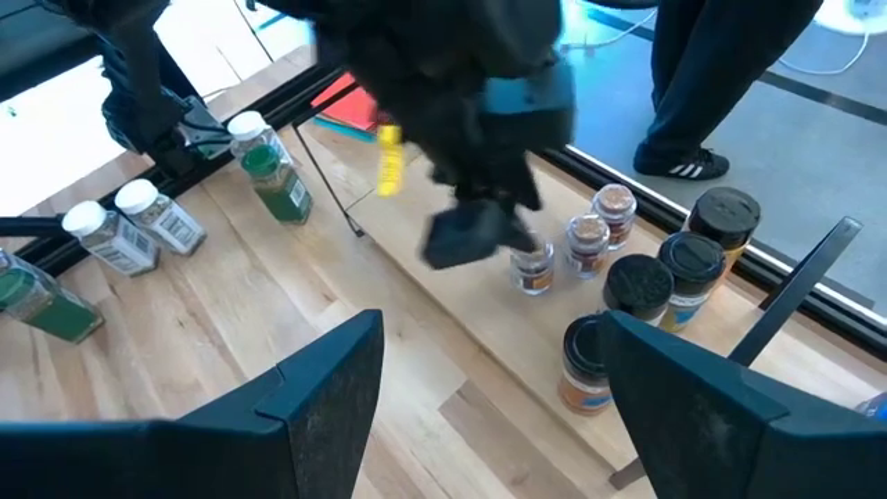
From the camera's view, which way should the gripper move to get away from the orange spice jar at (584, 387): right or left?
left
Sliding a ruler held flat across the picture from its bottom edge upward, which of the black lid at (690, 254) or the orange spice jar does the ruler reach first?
the orange spice jar
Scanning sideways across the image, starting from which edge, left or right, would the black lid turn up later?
left
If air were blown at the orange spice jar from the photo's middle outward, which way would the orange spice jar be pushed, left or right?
right
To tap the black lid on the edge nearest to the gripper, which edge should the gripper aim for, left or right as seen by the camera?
left
